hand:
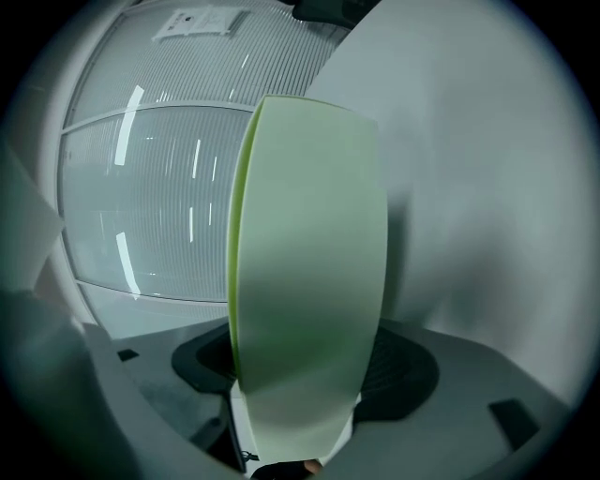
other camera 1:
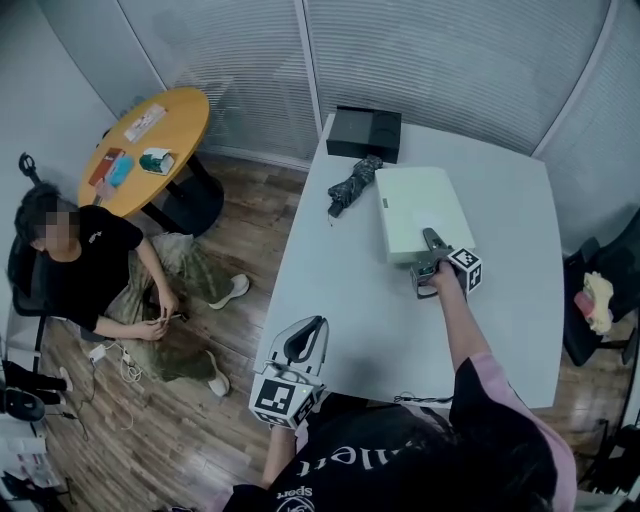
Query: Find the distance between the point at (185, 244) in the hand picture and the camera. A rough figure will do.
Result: Approx. 585mm
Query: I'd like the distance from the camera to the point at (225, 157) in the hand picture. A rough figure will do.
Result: Approx. 520mm
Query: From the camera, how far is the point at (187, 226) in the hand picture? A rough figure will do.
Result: Approx. 563mm
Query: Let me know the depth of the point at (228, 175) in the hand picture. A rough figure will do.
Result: Approx. 553mm
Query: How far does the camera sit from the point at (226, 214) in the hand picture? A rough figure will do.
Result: Approx. 610mm
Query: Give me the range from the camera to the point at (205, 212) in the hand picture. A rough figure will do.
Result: Approx. 575mm
